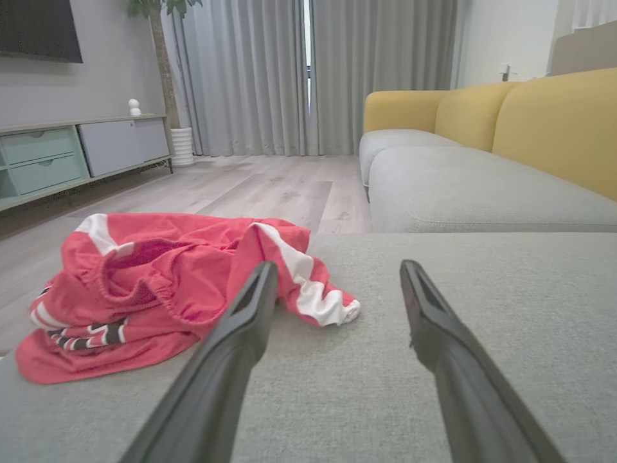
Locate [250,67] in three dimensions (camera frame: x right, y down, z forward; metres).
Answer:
(-0.627, -1.820, 3.602)

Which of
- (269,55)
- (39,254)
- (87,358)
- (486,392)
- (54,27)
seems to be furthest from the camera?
(269,55)

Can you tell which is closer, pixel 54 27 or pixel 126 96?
pixel 54 27

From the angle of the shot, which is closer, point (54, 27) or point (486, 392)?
point (486, 392)

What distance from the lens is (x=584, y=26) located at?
1.420 meters

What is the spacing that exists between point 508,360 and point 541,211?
0.557m

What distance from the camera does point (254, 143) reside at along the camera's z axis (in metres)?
3.899

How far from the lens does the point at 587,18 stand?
1406 mm

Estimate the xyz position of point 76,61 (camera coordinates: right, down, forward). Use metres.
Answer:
(-1.586, -1.164, 2.267)

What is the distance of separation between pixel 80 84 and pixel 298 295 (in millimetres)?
2933

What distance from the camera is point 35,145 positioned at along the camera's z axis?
1.733 metres

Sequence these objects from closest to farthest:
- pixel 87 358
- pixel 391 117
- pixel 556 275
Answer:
pixel 87 358 → pixel 556 275 → pixel 391 117

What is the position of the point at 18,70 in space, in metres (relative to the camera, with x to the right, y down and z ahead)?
(-1.735, -0.965, 1.973)

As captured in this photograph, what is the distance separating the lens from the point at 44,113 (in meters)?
2.142

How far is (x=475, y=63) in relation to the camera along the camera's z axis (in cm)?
263.7

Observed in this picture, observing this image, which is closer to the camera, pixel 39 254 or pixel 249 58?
pixel 39 254

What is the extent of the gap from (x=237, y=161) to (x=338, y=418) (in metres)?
3.584

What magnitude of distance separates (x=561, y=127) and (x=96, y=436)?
1.366m

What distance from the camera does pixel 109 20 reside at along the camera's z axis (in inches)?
105.06

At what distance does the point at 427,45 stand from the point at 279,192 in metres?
2.481

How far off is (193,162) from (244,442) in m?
3.424

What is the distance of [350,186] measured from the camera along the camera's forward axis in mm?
2339

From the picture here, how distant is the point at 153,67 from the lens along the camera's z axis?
10.634ft
